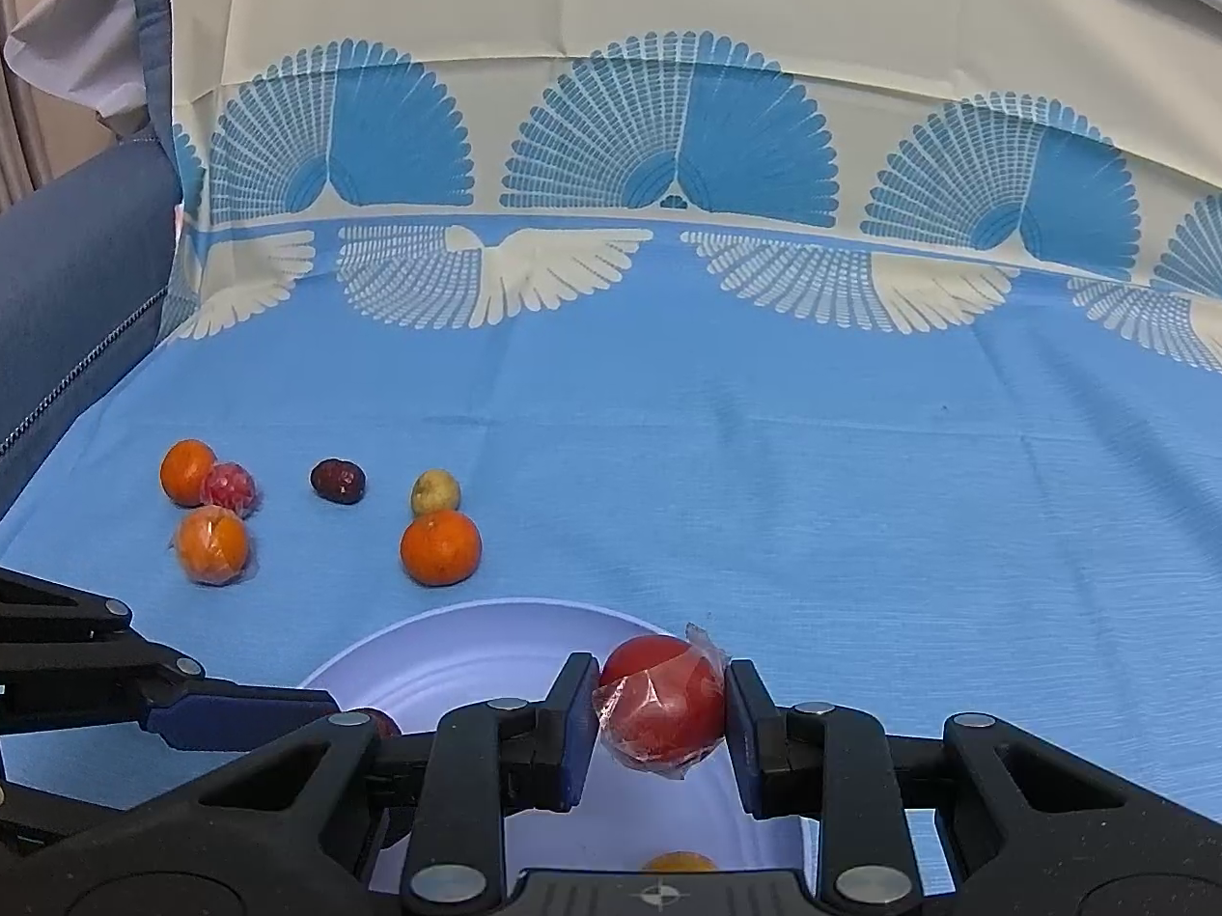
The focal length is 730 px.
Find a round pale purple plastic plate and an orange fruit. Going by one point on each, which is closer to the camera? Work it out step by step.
Round pale purple plastic plate: at (425, 666), depth ≈ 26.9 cm
Orange fruit: at (440, 543), depth ≈ 31.1 cm
Compare the depths: 26.9 < 31.1
Answer: round pale purple plastic plate
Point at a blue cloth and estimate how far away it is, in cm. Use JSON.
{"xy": [1176, 570], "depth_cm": 30.1}
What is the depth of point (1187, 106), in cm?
45.1
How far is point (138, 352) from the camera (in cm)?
49.2
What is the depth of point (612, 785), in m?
0.24
